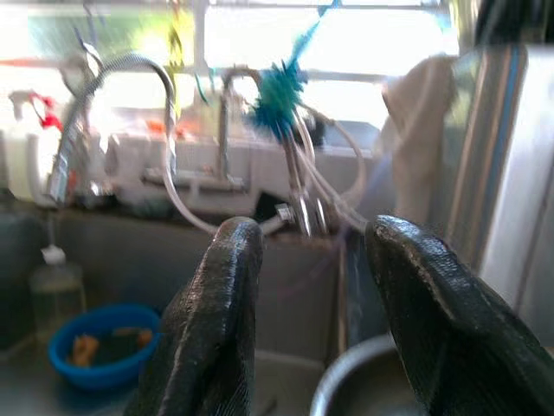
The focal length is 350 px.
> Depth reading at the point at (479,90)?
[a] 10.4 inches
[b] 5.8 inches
a
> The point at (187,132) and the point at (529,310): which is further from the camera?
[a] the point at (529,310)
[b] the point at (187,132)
b
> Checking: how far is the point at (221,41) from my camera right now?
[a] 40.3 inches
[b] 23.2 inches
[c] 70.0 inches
b
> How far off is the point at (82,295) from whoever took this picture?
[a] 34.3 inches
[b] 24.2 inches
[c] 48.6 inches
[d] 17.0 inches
b
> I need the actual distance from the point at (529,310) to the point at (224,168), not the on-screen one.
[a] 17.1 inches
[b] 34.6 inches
a
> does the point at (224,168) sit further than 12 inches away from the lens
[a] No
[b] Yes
b
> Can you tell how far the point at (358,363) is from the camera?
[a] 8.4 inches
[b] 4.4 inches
a
